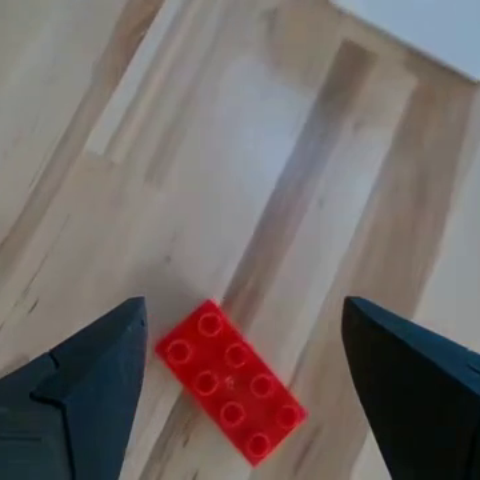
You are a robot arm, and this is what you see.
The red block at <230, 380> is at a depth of 7 inches.
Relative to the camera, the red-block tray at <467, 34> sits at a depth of 8 inches.
